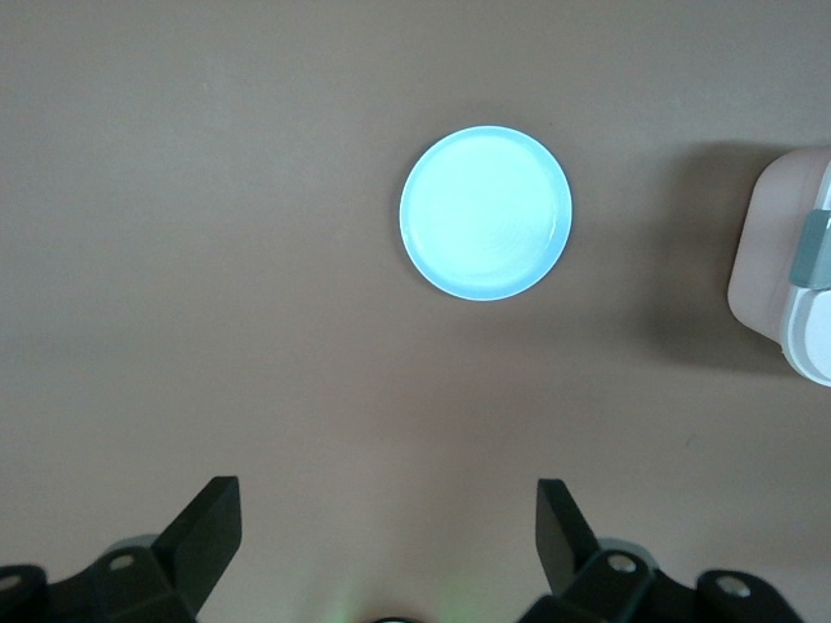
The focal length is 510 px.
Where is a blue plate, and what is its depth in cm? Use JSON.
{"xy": [486, 197], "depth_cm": 55.4}
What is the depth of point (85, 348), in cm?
60.4
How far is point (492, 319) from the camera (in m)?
0.592
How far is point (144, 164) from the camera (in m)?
0.551
